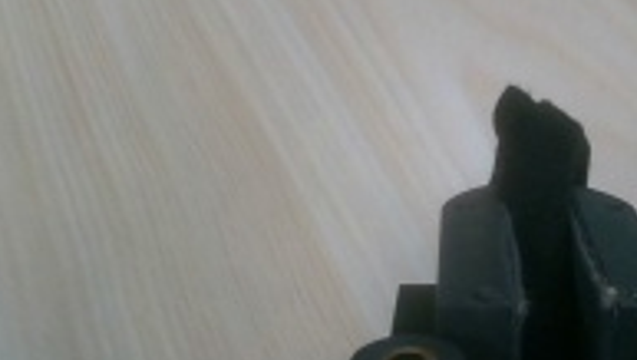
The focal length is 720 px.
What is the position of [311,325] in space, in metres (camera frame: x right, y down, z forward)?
(-0.001, 0.032, 0.162)

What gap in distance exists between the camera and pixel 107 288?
17.9 cm

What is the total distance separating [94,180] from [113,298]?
3.5 centimetres

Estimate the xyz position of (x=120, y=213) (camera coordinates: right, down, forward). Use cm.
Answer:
(-4.7, 0.8, 19.0)

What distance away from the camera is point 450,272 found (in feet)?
0.281

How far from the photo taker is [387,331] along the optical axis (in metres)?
0.156

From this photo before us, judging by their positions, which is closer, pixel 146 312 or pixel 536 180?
pixel 536 180

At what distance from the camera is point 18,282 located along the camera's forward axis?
0.608 feet

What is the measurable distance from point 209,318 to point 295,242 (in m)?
0.025

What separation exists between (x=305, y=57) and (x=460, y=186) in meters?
0.060

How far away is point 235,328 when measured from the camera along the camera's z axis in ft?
0.543

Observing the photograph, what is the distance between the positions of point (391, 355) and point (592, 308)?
0.081 feet

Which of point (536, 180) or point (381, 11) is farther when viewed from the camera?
point (381, 11)

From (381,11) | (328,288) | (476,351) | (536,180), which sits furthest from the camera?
(381,11)

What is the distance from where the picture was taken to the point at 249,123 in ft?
0.639

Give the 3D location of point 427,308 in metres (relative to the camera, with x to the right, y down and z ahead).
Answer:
(0.014, 0.017, 0.091)

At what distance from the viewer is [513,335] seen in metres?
0.078

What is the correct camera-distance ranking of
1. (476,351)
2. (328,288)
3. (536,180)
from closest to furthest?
(476,351) → (536,180) → (328,288)

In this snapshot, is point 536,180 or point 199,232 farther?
point 199,232

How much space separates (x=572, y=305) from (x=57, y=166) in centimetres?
15.1

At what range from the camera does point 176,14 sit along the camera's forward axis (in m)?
0.220

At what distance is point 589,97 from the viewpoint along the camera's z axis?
0.171 meters
